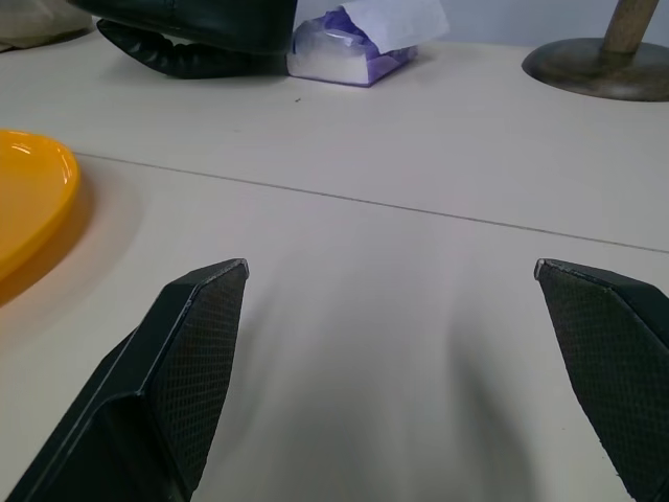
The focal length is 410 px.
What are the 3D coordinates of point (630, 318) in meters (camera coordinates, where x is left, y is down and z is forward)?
(-0.051, 0.012, 0.069)

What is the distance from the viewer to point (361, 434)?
129 mm

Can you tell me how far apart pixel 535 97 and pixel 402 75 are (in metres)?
0.13

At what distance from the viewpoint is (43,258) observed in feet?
0.65

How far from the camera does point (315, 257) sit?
7.74 inches

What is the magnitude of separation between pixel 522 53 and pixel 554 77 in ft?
0.38

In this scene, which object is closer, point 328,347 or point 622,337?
point 622,337

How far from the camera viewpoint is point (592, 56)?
1.365 feet

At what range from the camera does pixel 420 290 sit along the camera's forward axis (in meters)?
0.18

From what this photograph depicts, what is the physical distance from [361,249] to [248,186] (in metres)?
0.09

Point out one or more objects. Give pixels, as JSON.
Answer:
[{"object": "plate", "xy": [26, 200]}]

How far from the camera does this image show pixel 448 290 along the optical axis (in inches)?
7.00

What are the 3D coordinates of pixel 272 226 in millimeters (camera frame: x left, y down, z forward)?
(30, -13, 217)

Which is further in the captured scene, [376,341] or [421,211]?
[421,211]

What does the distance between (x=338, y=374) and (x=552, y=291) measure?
78 mm

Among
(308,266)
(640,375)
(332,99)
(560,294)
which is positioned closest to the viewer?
(640,375)

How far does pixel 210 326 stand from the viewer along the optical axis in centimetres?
7.8

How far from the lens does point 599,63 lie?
1.328ft
